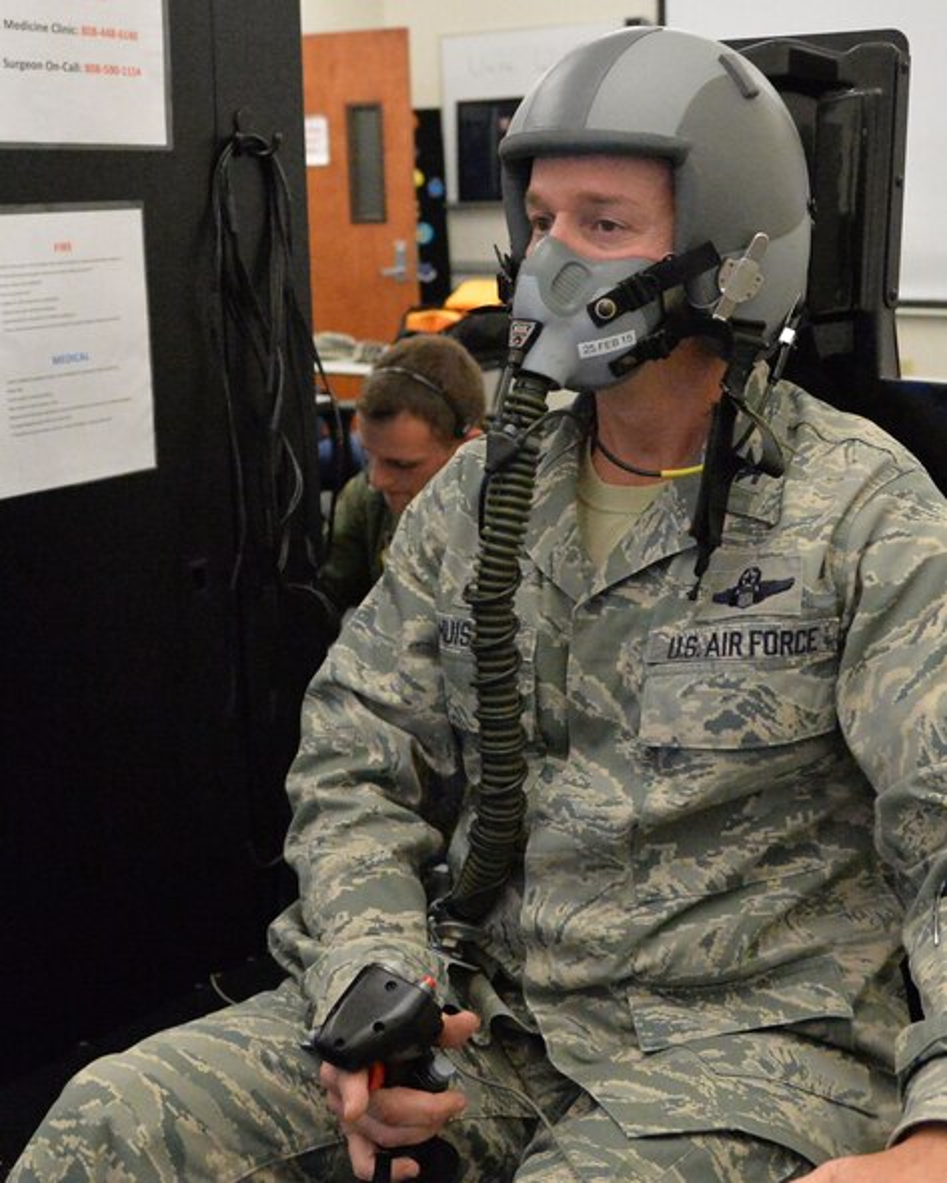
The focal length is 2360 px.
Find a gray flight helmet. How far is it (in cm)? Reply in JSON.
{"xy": [697, 147], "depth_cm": 194.1}
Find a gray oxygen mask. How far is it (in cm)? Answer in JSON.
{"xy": [577, 317], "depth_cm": 197.3}
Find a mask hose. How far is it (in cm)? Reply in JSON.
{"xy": [501, 649], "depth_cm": 202.6}
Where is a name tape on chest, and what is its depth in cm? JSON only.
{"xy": [743, 641], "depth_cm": 198.2}
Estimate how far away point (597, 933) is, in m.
2.00
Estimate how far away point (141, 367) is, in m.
2.82
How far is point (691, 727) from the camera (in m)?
1.99
